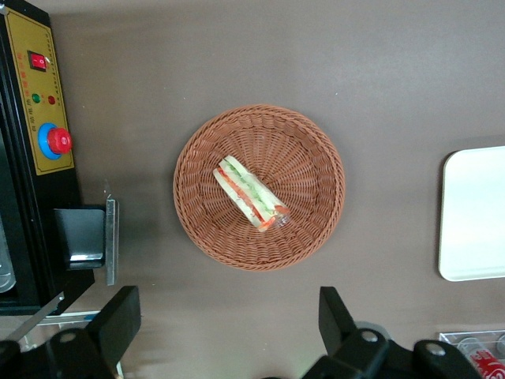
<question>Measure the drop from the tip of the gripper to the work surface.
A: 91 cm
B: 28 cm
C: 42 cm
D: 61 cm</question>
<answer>C: 42 cm</answer>
